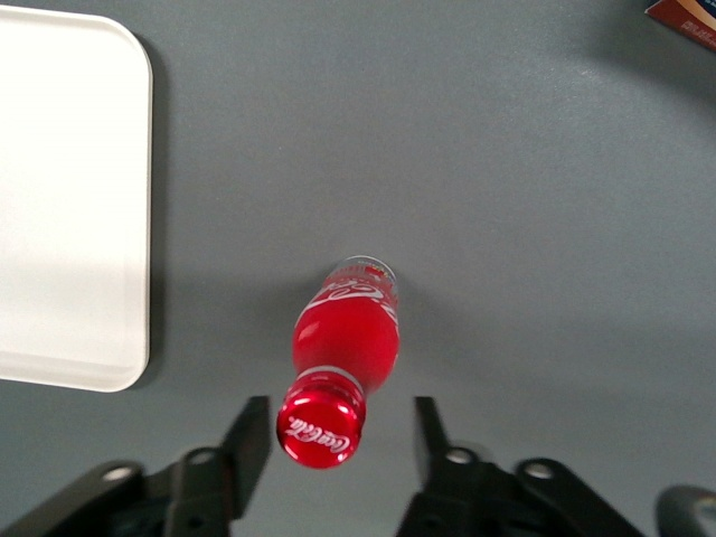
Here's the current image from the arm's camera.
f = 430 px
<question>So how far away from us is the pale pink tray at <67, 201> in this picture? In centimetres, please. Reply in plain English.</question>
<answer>In this image, the depth of the pale pink tray at <67, 201> is roughly 31.5 cm.</answer>
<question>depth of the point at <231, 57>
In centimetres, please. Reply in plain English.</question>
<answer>The camera sees the point at <231, 57> at a depth of 29.2 cm.</answer>
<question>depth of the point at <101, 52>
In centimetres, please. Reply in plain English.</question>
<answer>The camera's distance to the point at <101, 52> comes out to 29.3 cm.</answer>
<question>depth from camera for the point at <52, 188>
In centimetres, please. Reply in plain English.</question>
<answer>The z-distance from the camera to the point at <52, 188> is 31.3 cm.</answer>
